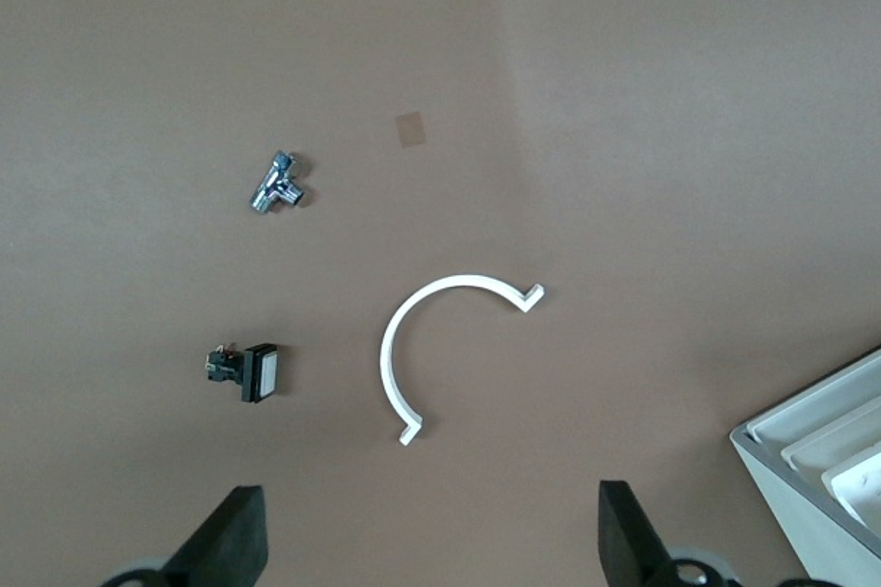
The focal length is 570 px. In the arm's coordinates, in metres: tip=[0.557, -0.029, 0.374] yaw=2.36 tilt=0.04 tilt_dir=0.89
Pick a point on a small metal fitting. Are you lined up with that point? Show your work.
Small metal fitting: at (277, 187)
Where the gripper would land: (458, 297)
Offset right in the picture ≈ -0.164 m
Offset up in the picture ≈ 0.107 m
Picture right, in the arm's axes = (cos(yaw), sin(yaw)) = (cos(2.36), sin(2.36)) = (-0.710, 0.704)
Picture up, in the arm's axes = (-sin(yaw), cos(yaw)) = (-0.704, -0.710)
Move = offset right × picture right + offset up × picture up = -0.164 × (-0.710, 0.704) + 0.107 × (-0.704, -0.710) = (0.041, -0.191) m
New position = tip + move = (0.557, -0.029) + (0.041, -0.191) = (0.598, -0.220) m
Distance to move = √(0.041² + (-0.191)²) = 0.195 m
Lined up (within 0.02 m)? 0.195 ≥ 0.02, so no
